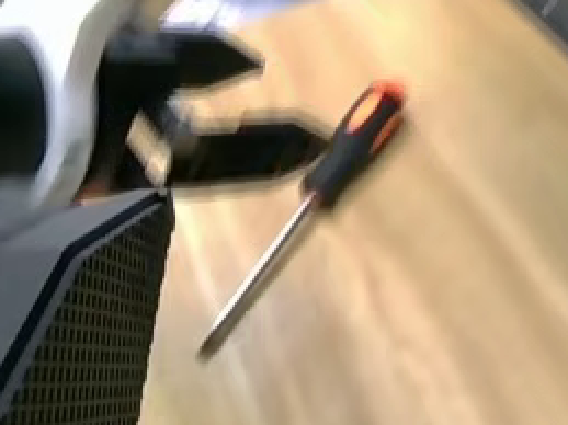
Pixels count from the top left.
depth at the spot at pixel (439, 152) = 45.4 cm
lens-to-spot at pixel (503, 423) distance = 34.4 cm
depth gap the spot at pixel (351, 250) vs the spot at pixel (189, 167) = 11.6 cm
the spot at pixel (435, 401) distance from viewpoint = 35.6 cm
